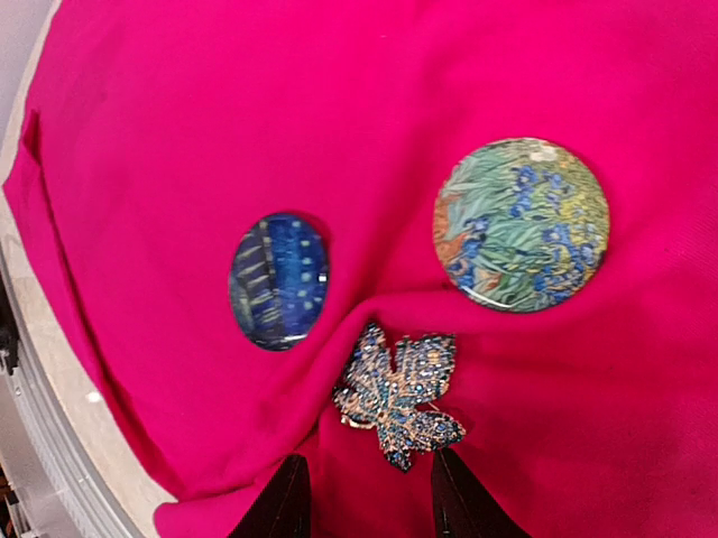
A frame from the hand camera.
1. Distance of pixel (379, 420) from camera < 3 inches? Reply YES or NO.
NO
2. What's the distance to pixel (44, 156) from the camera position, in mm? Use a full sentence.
The range from the camera to pixel (44, 156) is 239 millimetres.
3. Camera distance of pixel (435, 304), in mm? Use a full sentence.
The estimated depth of pixel (435, 304) from the camera is 93 millimetres.
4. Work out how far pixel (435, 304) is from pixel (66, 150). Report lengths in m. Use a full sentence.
The direct distance between pixel (435, 304) and pixel (66, 150) works out to 0.280 metres.
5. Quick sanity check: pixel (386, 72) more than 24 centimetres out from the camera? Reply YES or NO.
NO
